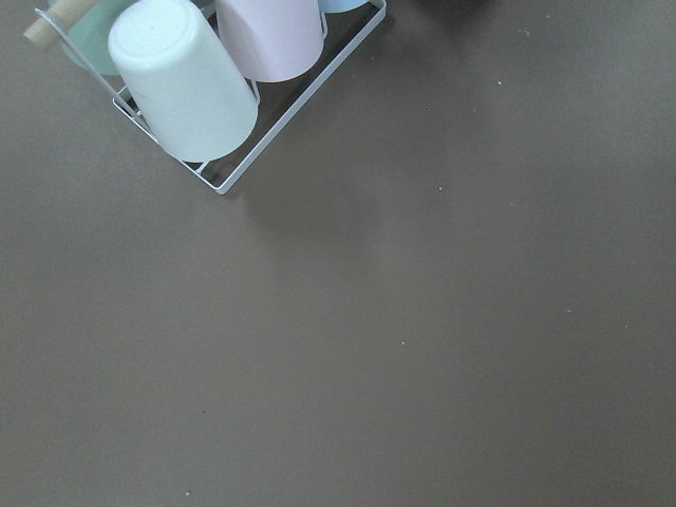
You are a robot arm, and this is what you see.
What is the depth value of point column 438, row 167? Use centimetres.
Roughly 42 cm.

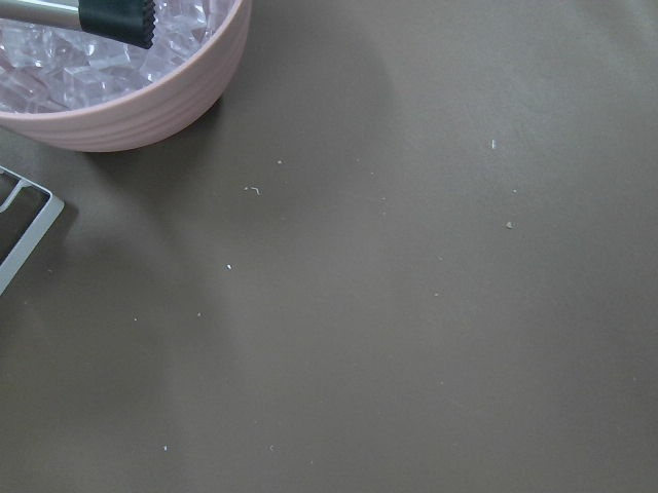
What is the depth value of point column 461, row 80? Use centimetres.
Roughly 35 cm.

